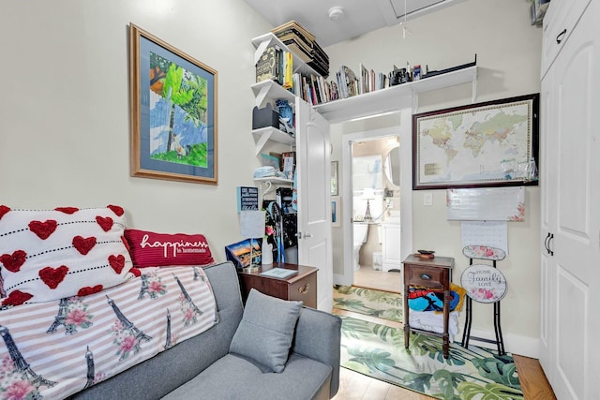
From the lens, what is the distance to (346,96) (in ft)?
8.16

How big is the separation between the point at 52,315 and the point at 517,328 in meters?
2.84

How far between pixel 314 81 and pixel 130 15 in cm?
162

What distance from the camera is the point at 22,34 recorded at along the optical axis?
1.02 m

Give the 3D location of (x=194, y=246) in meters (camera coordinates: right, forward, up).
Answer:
(-0.62, 1.50, -0.28)

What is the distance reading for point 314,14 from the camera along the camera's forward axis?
93.4 inches

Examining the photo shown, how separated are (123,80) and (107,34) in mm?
214

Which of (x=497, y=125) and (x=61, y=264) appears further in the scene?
(x=497, y=125)

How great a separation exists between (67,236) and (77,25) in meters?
0.97

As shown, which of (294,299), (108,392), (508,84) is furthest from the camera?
(508,84)

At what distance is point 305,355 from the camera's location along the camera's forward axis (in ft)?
4.27

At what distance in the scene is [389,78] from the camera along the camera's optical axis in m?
2.30

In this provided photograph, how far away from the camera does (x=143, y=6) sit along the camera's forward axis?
1.42 m

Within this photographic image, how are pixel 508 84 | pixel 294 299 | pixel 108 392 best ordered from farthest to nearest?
pixel 508 84, pixel 294 299, pixel 108 392

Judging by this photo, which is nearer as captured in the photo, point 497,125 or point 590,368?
point 590,368

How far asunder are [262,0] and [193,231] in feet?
6.61

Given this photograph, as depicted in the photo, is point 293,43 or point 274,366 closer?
point 274,366

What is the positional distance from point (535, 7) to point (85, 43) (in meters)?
2.86

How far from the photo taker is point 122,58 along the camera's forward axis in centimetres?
133

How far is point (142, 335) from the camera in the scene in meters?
1.03

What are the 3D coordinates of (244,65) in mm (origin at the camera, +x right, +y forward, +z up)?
(-462, 2100, 1118)

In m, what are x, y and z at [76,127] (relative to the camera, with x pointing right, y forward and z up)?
(-1.02, 1.16, 0.33)

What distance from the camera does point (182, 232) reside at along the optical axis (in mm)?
1583
